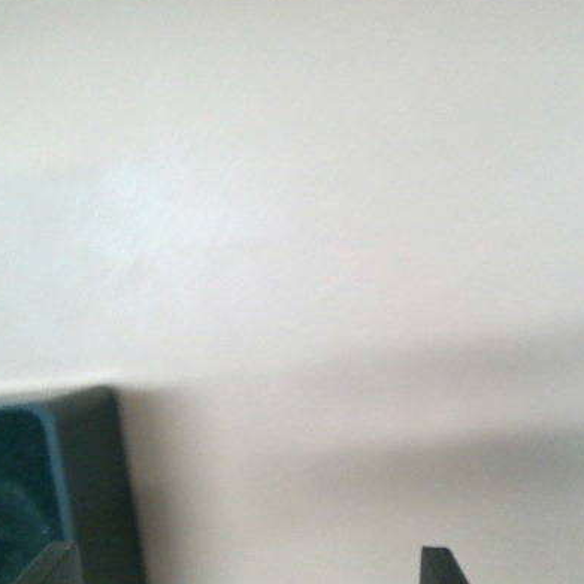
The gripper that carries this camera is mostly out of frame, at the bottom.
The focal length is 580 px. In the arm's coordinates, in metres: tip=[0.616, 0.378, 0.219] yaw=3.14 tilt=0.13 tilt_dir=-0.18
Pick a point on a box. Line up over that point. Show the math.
Box: pixel (105, 544)
Spot straight below the gripper: (318, 410)
Gap right in the image ≈ -0.121 m
Gap up in the image ≈ -0.069 m
Image right, in the arm's axes = (cos(yaw), sin(yaw)) = (cos(3.14), sin(3.14)) = (-1.000, 0.002)
Image up, in the arm's axes = (-sin(yaw), cos(yaw)) = (-0.002, -1.000)
Move = gap right · image right + gap up · image up = -0.121 · (-1.000, 0.002) + (-0.069) · (-0.002, -1.000) = (0.121, 0.069) m
New position = tip + move = (0.616, 0.378) + (0.121, 0.069) = (0.737, 0.447) m
Length of the move = √(0.121² + 0.069²) = 0.139 m
Lined up before moving (within 0.02 m)? 0.139 ≥ 0.02, so no
